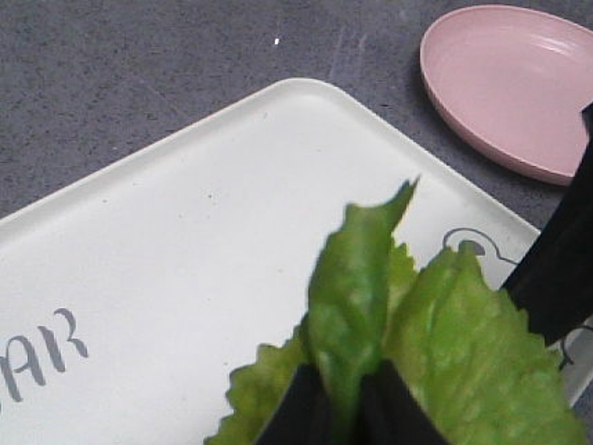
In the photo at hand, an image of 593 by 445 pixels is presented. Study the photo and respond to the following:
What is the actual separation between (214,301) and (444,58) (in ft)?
0.92

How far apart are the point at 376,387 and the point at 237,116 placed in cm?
35.7

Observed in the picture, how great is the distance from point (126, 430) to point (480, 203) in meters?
0.25

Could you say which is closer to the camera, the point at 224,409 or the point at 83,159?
the point at 224,409

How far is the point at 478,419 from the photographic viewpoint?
0.418 ft

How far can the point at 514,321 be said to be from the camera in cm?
13.6

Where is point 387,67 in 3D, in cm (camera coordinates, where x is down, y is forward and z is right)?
(-11.8, 52.0, 6.9)

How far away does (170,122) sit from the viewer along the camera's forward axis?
0.44 meters

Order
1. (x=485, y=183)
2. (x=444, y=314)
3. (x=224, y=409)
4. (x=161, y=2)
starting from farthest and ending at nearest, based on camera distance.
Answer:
(x=161, y=2)
(x=485, y=183)
(x=224, y=409)
(x=444, y=314)

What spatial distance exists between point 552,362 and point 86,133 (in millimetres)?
352

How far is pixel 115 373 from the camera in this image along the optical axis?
32.2 centimetres

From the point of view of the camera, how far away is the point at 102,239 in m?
0.37

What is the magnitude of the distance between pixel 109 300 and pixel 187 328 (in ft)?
0.14

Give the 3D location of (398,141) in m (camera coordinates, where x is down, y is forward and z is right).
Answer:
(-0.053, 0.447, 0.067)

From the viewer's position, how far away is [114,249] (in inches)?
14.46

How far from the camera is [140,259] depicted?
366 millimetres

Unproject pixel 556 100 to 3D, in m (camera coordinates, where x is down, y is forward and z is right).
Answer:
(-0.094, 0.519, 0.199)

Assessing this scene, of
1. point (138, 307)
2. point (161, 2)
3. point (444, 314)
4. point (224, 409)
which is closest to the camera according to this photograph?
point (444, 314)

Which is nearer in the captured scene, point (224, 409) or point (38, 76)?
point (224, 409)

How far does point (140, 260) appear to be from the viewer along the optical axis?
365 mm

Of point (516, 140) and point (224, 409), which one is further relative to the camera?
point (516, 140)

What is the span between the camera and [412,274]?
0.14 meters

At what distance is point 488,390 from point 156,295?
0.25 meters
